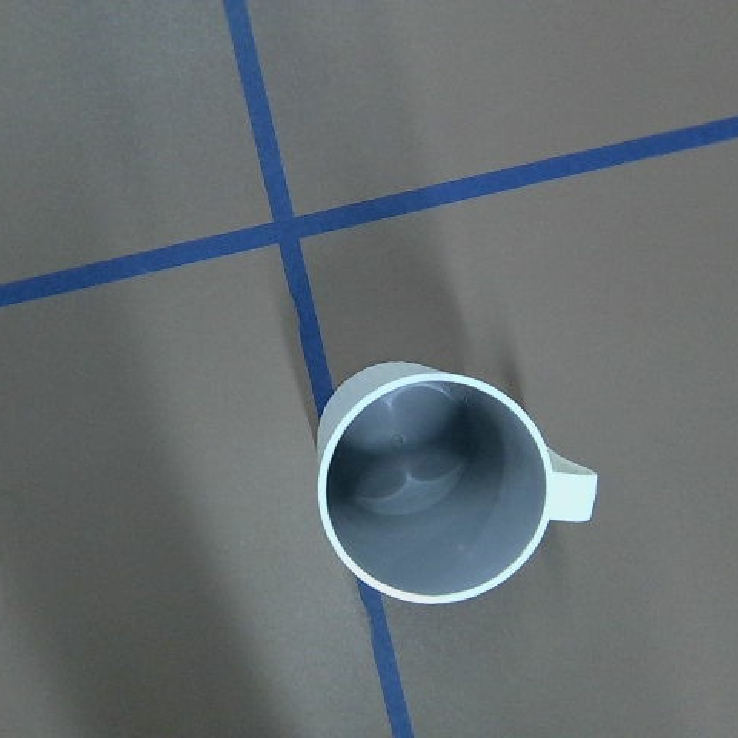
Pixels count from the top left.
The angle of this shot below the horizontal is 82 degrees.
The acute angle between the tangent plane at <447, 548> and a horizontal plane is 89 degrees.
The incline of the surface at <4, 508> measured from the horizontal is 0 degrees.
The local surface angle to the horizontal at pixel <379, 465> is 1 degree.
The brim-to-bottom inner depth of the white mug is 9cm.
